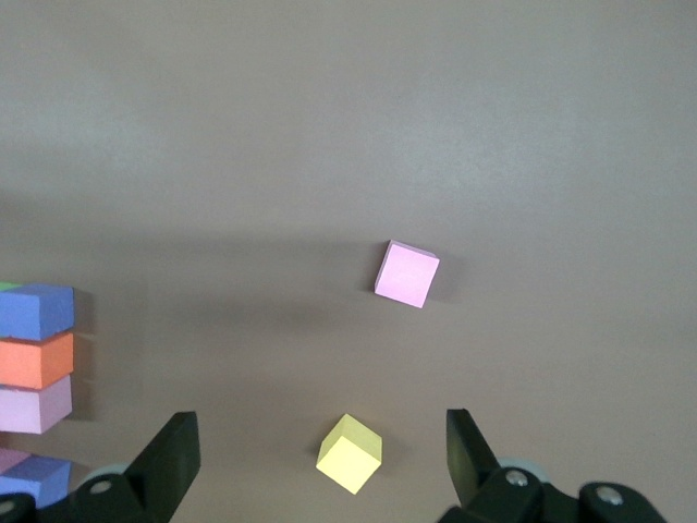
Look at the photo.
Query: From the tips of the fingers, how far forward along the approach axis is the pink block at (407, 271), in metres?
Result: About 0.333m.
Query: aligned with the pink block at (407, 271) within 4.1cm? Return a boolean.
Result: False
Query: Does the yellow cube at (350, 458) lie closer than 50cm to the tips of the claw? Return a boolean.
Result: True
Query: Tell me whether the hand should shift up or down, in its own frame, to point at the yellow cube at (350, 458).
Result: Down.
